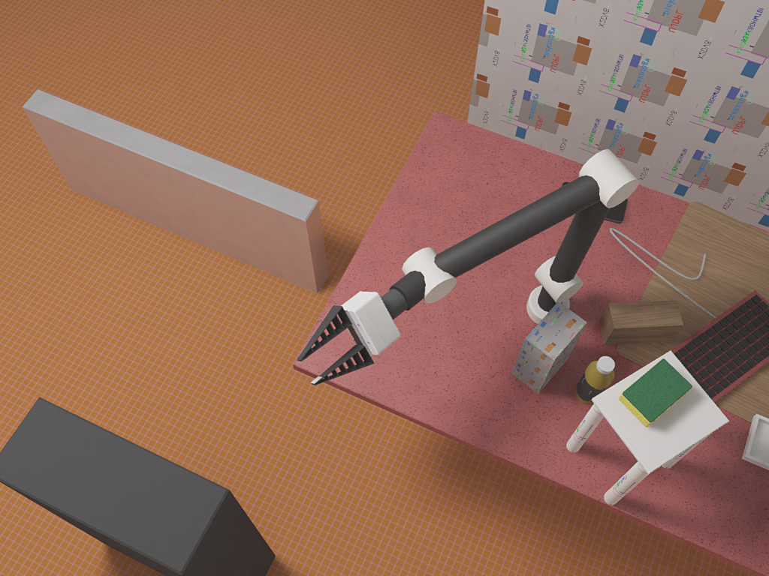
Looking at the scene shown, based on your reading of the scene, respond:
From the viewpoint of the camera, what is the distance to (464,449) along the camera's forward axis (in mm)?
2209

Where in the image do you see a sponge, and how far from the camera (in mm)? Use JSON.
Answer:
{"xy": [655, 392], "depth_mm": 1281}

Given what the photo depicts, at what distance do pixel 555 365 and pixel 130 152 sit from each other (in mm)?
1329

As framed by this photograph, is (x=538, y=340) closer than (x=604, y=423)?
Yes

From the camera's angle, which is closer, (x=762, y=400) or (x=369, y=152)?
(x=762, y=400)

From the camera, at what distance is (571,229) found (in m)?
1.394

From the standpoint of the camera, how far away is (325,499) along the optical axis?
7.036ft

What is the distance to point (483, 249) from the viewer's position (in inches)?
51.07

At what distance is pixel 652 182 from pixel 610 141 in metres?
0.184

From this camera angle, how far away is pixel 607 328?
1597 millimetres

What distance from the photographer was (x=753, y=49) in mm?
1786

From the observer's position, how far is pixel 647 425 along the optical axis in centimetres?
127.6

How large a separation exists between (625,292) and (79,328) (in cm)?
157.8

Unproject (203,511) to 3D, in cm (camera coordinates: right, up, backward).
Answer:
(-32.3, -40.0, -142.6)

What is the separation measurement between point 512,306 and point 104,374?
50.02 inches

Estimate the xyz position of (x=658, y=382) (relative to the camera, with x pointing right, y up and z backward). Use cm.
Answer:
(44.1, -15.2, -128.9)

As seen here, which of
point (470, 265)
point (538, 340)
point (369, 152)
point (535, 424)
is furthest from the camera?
point (369, 152)

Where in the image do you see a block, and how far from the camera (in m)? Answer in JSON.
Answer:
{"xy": [640, 322], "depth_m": 1.564}

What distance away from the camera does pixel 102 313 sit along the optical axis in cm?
240.3
